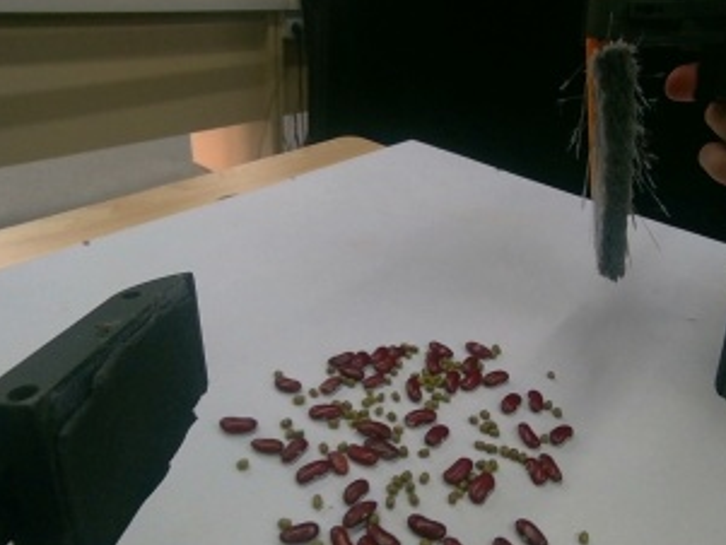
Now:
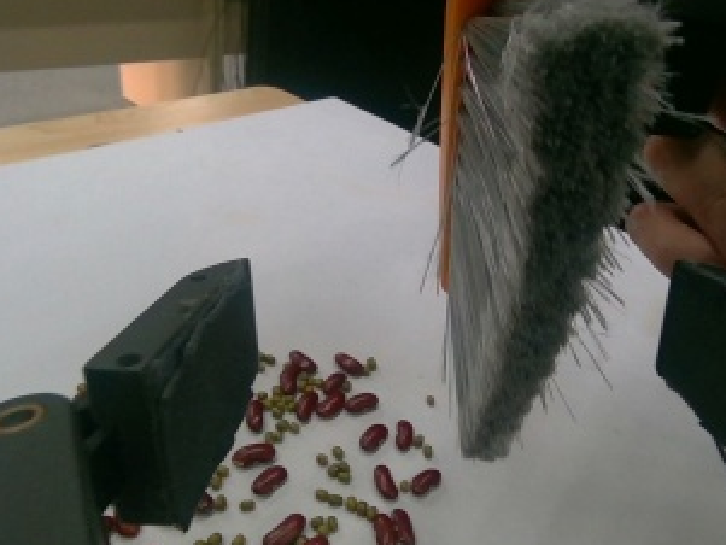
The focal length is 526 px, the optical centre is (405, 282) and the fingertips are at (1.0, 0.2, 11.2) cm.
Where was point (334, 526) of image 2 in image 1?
[495, 467]
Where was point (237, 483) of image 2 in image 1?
[411, 438]
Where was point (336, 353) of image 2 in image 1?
[466, 341]
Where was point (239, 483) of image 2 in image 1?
[413, 437]
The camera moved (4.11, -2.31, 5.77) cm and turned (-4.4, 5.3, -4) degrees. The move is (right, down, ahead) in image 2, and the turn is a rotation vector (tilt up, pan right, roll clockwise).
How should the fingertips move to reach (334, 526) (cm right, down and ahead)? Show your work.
In image 1: (495, 467)
Lens distortion: small
With the camera's turn undone = (495, 467) rotated by (4.4, -5.3, 4) degrees = (433, 425)
Shift in y = 425 - 526 = -101 px
Pixels from centre = 425 - 282 = 143 px
Depth = (focal length · move down - pixels from centre · move ahead) / shift = (526 · (-2.31) - 143 · 5.77) / (-101) = (-1215.06 - 825.11) / (-101) = -2040.17 / (-101) = 20.2 cm
Right of the camera = (x - centre x) · depth / focal length = (334 - 405) · 20.2 / 526 = -2.7 cm
Down from the camera = (y - centre y) · depth / focal length = (526 - 282) · 20.2 / 526 = 9.4 cm
Offset = (right, down, depth) - fingertips = (-2.7, 9.4, 20.2) - (1.0, 0.2, 11.2) = (-3.7, 9.2, 9.0) cm
Between the fingers? no
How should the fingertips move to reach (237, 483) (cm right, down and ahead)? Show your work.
In image 1: (411, 438)
Lens distortion: small
With the camera's turn undone = (411, 438) rotated by (4.4, -5.3, 4) degrees = (353, 394)
Shift in x = 353 - 237 = 116 px
Pixels from centre = 353 - 405 = -52 px
Depth = (focal length · move right - pixels from centre · move ahead) / shift = (526 · 4.11 - (-52) · 5.77) / 116 = (2161.86 - (-300.04)) / 116 = 2461.9 / 116 = 21.2 cm
Right of the camera = (x - centre x) · depth / focal length = (237 - 405) · 21.2 / 526 = -6.8 cm
Down from the camera = (y - centre y) · depth / focal length = (483 - 282) · 21.2 / 526 = 8.1 cm
Offset = (right, down, depth) - fingertips = (-6.8, 8.1, 21.2) - (1.0, 0.2, 11.2) = (-7.8, 7.9, 10.0) cm
Between the fingers? no
